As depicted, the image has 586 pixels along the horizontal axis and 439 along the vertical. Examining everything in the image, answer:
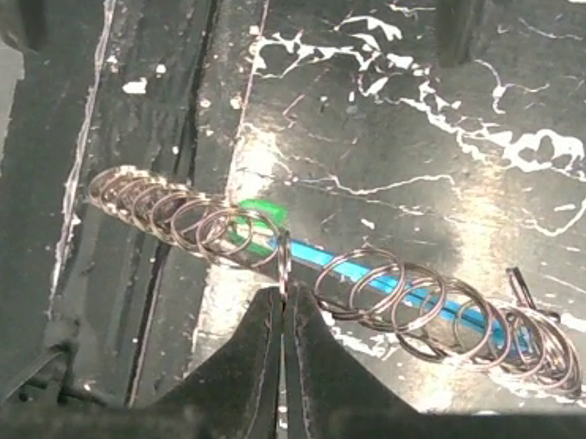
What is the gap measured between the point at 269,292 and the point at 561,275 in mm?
277

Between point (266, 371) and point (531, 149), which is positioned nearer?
point (266, 371)

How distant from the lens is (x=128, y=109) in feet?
1.314

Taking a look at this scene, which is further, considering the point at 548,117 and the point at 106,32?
the point at 106,32

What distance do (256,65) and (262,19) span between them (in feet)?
0.094

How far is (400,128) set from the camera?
374mm

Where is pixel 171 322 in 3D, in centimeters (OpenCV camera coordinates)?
(-7.9, 6.7, 40.1)

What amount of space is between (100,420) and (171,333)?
0.379 meters

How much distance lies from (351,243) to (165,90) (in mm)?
154

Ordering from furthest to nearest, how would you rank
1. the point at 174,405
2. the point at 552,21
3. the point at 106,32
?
1. the point at 106,32
2. the point at 552,21
3. the point at 174,405

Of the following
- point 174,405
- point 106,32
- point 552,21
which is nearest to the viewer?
point 174,405

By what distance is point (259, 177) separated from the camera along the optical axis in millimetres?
387

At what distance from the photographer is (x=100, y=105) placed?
0.402m

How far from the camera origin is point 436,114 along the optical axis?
1.215 ft

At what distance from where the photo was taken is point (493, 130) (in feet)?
1.200

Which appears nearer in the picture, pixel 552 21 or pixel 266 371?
pixel 266 371

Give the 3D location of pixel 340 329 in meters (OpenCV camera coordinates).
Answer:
(0.029, 0.067, 0.382)

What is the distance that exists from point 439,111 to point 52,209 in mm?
255

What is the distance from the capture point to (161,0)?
0.396m

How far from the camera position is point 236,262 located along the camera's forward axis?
16.3 centimetres

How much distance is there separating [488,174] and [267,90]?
0.143m

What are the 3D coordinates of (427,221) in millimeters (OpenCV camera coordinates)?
(81, 1, 373)

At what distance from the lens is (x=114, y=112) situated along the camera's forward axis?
40.1cm
